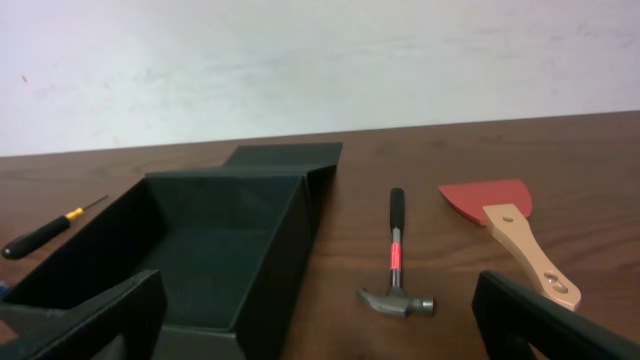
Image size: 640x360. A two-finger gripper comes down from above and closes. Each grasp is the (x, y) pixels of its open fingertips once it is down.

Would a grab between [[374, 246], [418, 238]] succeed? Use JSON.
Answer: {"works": true}

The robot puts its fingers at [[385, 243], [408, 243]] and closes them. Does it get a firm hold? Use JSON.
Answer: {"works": true}

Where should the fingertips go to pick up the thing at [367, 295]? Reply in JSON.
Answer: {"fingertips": [[380, 243], [413, 241]]}

